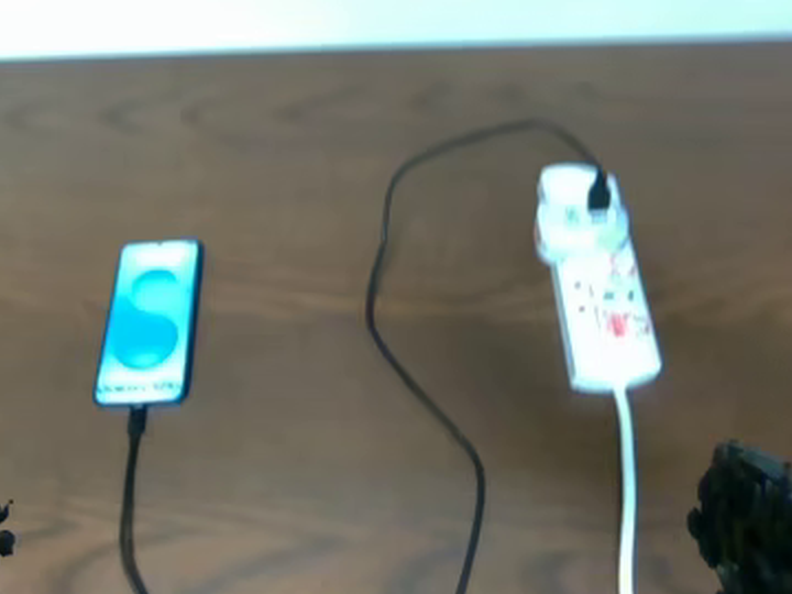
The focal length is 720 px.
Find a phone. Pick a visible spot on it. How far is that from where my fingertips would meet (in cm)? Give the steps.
Where the fingertips would meet: at (313, 526), depth ≈ 9.5 cm
Phone: at (148, 344), depth ≈ 58.5 cm
Forward = object depth - fingertip depth = 58.5 - 9.5 = 49.0 cm
Right of the fingertips ≈ -13.6 cm
Down from the fingertips ≈ 3.1 cm
Distance = sqrt(forward^2 + right^2 + down^2) = sqrt(49.0^2 + (-13.6)^2 + 3.1^2) = 50.9 cm
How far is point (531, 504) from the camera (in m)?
0.500
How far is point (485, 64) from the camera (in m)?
0.761
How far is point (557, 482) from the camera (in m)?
0.508
